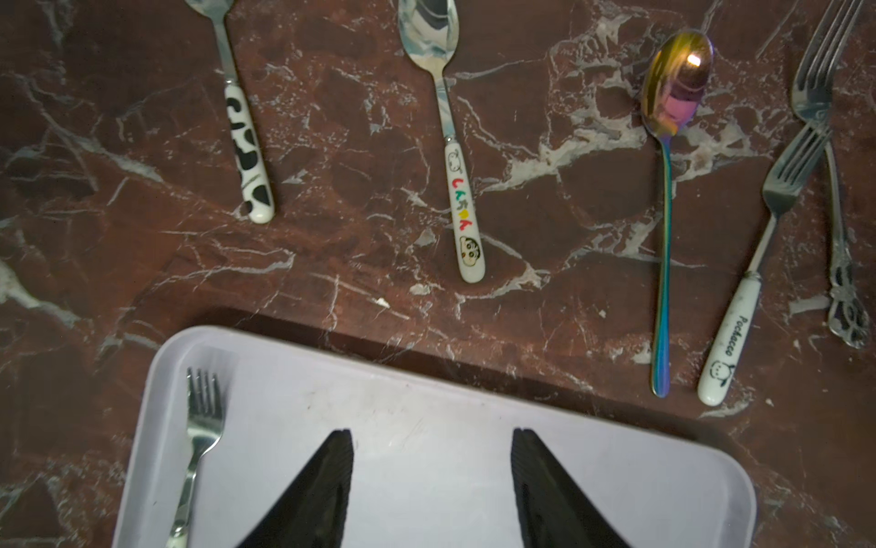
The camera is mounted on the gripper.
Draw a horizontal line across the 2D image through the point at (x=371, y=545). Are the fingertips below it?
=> No
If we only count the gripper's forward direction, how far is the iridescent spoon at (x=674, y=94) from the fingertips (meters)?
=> 0.150
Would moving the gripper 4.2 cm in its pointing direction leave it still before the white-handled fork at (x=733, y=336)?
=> Yes
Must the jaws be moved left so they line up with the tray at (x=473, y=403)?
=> No
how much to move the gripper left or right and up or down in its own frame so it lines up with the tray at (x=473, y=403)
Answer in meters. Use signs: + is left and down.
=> (-0.026, 0.073)
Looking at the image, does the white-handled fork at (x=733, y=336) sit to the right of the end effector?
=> Yes
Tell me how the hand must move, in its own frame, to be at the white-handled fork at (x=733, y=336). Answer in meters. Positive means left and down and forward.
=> (-0.190, 0.034, 0.095)
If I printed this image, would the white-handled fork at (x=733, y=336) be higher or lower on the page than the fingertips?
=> Higher
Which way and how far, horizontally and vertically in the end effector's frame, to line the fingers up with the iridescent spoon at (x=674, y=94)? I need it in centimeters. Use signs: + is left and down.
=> (-14.6, -9.3)
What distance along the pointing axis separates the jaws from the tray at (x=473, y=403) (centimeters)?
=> 8.0
